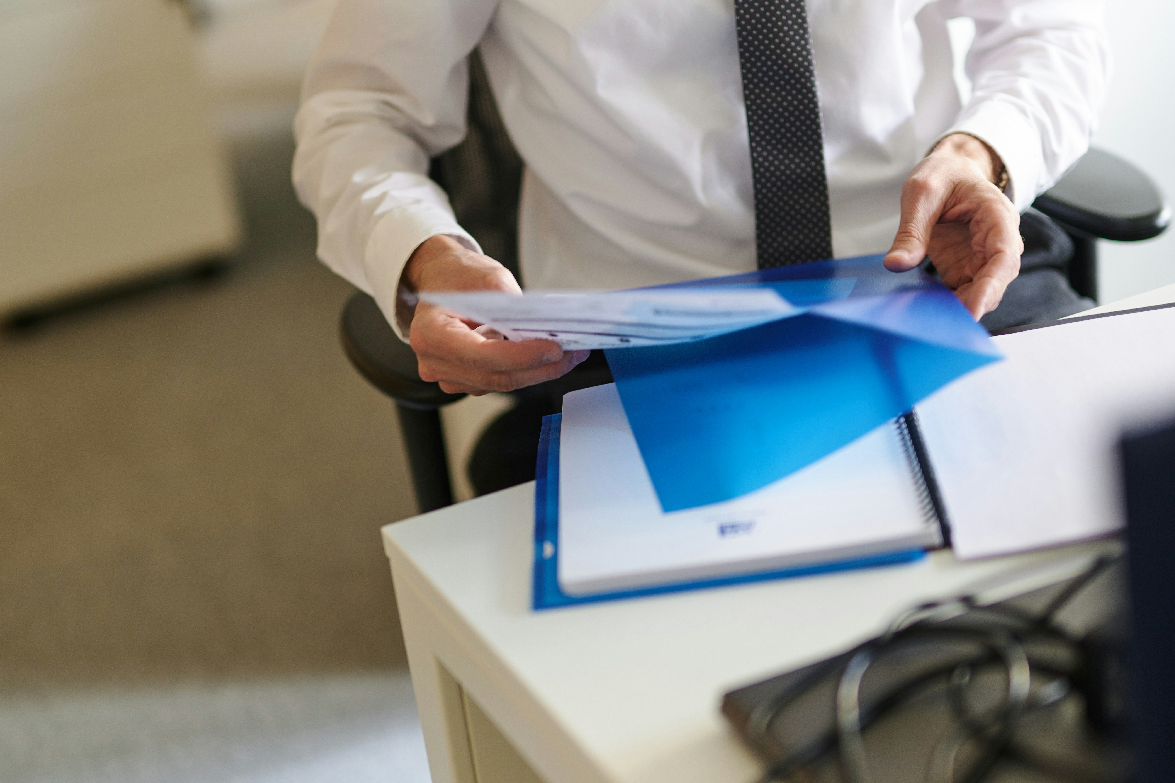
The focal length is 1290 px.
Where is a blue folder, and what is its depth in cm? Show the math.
Position in the image: (793, 375)
Opposite edges: (638, 442), (962, 308)
Span in the image = sqrt((962 - 638)^2 + (442 - 308)^2) = 351 px
Physical span ≈ 21.9 cm
Distance = focal length * physical span / span in the image = 1290 * 21.9 / 351 = 80.5 cm
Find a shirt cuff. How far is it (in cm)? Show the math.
Position in the image: (398, 252)
Opposite edges: (375, 300), (431, 209)
Span in the image = sqrt((431 - 375)^2 + (300 - 209)^2) = 107 px
Physical span ≈ 8.7 cm
Distance = focal length * physical span / span in the image = 1290 * 8.7 / 107 = 104.9 cm
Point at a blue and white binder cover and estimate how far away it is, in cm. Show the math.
Position in the image: (722, 536)
Opposite edges: (535, 515), (937, 515)
Span in the image = 937 - 535 = 402 px
Physical span ≈ 23.4 cm
Distance = focal length * physical span / span in the image = 1290 * 23.4 / 402 = 75.1 cm
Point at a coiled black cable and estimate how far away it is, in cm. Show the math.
Position in the image: (972, 724)
Opposite edges: (753, 738), (1078, 650)
Span in the image = sqrt((1078 - 753)^2 + (738 - 650)^2) = 337 px
Physical span ≈ 16.5 cm
Distance = focal length * physical span / span in the image = 1290 * 16.5 / 337 = 63.2 cm
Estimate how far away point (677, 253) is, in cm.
121.7
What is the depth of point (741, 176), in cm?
116.8
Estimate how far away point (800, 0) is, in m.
1.078
